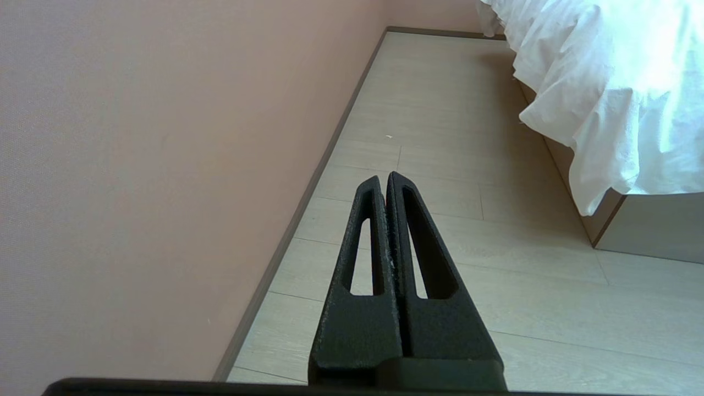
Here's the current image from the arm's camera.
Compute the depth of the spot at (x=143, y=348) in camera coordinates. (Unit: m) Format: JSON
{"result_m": 0.482}
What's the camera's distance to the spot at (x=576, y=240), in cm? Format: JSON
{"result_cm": 107.5}
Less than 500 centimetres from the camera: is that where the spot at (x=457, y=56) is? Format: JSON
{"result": true}
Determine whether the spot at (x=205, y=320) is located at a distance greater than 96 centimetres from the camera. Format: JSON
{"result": false}
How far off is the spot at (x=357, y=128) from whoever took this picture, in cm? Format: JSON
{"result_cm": 159.7}
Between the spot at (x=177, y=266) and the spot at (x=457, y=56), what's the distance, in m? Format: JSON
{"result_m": 2.365}
